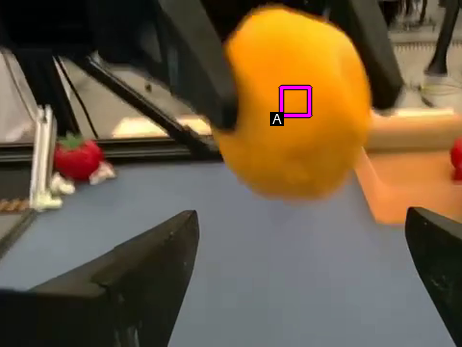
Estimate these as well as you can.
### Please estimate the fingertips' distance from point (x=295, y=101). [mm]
48

